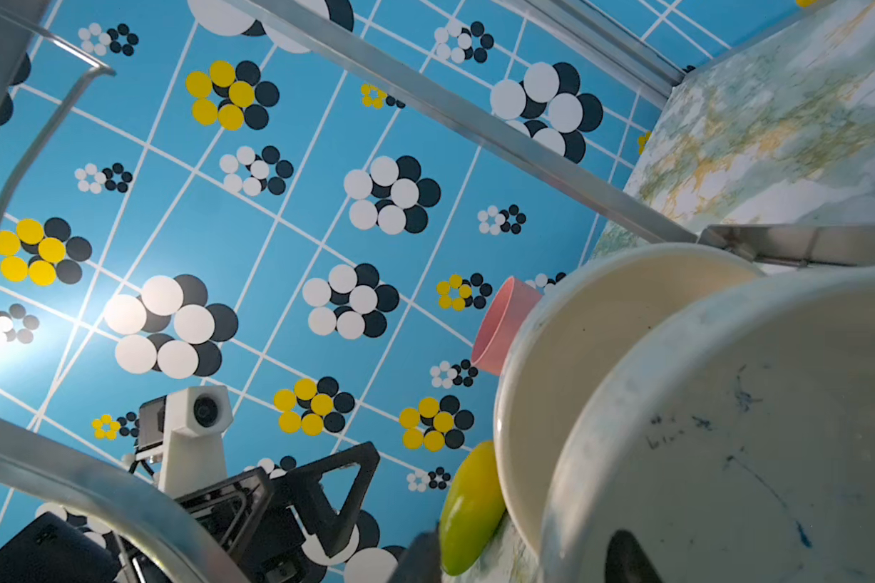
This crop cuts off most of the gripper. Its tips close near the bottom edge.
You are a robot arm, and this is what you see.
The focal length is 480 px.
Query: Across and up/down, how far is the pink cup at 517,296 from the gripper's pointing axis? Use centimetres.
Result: Shift 0.5 centimetres right and 9.0 centimetres down.
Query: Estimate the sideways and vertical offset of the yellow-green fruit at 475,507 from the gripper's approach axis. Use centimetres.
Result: Move 3.3 centimetres left and 29.0 centimetres down.
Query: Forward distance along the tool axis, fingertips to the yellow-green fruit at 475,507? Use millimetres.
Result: Still 256 millimetres.
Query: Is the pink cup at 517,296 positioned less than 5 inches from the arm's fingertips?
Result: no
